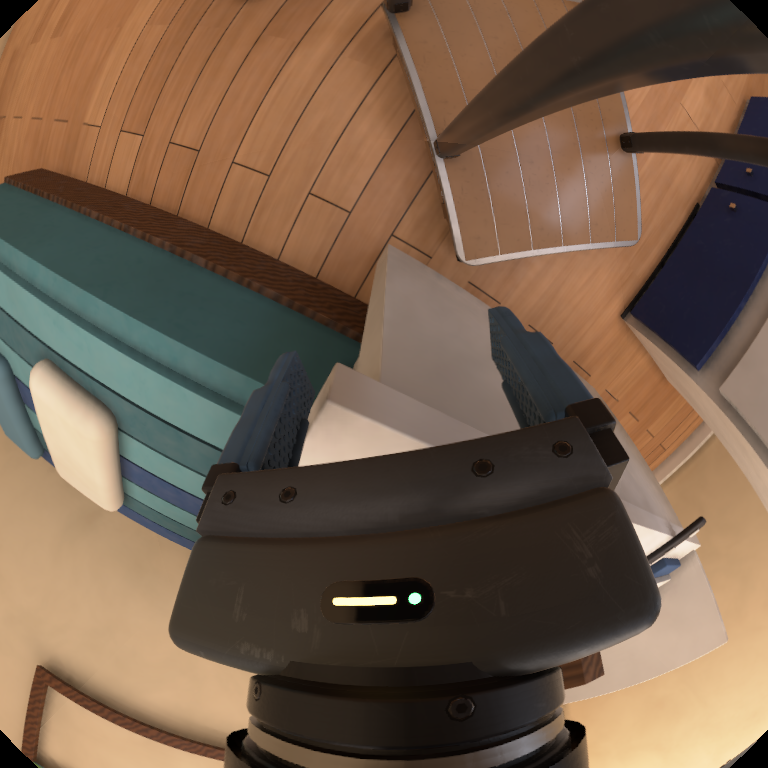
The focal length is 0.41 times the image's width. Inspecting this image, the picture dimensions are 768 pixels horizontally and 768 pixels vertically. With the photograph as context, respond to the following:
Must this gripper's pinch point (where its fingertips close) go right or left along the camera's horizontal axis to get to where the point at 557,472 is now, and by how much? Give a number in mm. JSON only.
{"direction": "right", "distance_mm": 28}

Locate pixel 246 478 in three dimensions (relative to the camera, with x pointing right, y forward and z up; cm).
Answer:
(-3.6, 7.3, -2.4)

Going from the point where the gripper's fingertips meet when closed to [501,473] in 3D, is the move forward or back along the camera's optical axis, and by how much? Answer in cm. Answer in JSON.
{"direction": "back", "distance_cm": 9.6}

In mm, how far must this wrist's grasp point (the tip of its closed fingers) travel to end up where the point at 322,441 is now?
69

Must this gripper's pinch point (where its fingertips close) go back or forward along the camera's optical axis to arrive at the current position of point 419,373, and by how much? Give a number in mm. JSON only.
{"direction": "forward", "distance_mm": 132}

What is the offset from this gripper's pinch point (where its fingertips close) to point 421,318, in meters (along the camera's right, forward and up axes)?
(0.045, 0.258, 0.073)

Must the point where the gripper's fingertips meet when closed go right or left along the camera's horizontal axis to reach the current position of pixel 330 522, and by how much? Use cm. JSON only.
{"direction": "left", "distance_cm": 1.6}

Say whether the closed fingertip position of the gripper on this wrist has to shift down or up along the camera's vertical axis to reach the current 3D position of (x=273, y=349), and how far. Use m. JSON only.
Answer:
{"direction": "up", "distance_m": 0.046}

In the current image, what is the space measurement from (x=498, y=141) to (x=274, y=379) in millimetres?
734

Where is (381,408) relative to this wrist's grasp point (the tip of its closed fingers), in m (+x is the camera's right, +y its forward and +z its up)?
(-0.007, 0.026, -0.030)

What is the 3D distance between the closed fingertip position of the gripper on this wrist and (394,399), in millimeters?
47

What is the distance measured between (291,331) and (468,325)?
1.117 feet

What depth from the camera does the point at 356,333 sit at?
27.45 inches

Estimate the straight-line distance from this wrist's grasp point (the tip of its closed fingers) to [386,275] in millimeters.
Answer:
376

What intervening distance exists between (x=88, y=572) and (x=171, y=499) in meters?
0.719

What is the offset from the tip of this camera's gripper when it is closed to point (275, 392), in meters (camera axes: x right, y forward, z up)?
(-0.050, -0.029, -0.019)

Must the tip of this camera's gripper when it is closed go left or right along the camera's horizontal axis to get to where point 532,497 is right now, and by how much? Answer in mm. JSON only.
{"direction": "right", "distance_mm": 22}

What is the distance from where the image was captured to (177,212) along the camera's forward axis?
0.722 m

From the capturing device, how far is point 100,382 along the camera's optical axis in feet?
1.431

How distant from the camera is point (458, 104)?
0.474 metres
